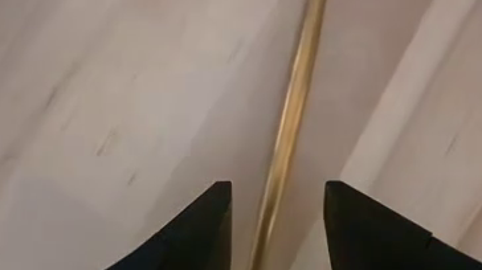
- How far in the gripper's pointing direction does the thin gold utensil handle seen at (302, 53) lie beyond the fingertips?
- 1.9 inches
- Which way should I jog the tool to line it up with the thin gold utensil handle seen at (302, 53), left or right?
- right
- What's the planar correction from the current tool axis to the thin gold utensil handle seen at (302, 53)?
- 0.5 inches right / 1.1 inches up
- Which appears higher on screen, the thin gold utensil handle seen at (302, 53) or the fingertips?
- the thin gold utensil handle seen at (302, 53)
